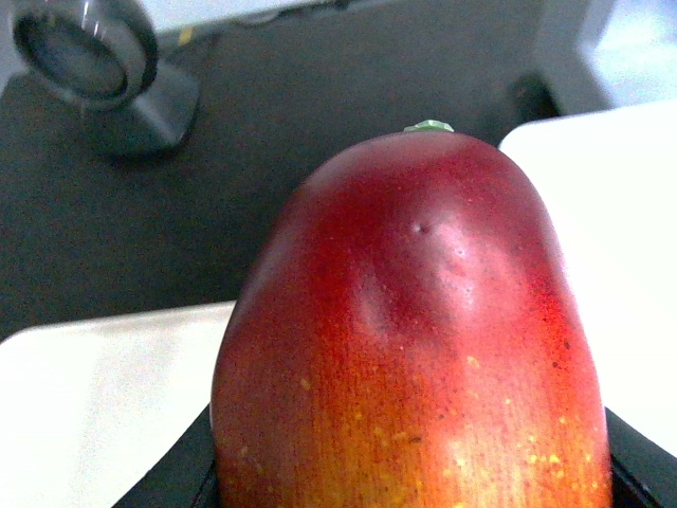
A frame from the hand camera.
Query: From where this photo was taken, how far away is the mango at [413, 338]?
Result: About 6.1 cm.
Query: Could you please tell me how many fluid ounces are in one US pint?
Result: 16 US fluid ounces.
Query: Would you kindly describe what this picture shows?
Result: A large, shiny, dark red fruit with orange and yellow speckled areas fills the foreground, with dark gripper parts at the lower edge and white and black surfaces and a rounded grey object blurred behind it.
Query: For this image, determine the depth of the spot at pixel [63, 455].
Result: About 25.5 cm.
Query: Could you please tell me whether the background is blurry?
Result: Yes, the background is blurry.
Query: how far away is the spot at pixel [65, 268] from the camera in this shot
Result: About 33.1 cm.
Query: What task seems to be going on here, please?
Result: A gripper seems to be picking up or holding a piece of fruit above a pale surface.
Query: How far is it from the spot at pixel [230, 29] over to the mango at [413, 338]?
Result: About 51.6 cm.
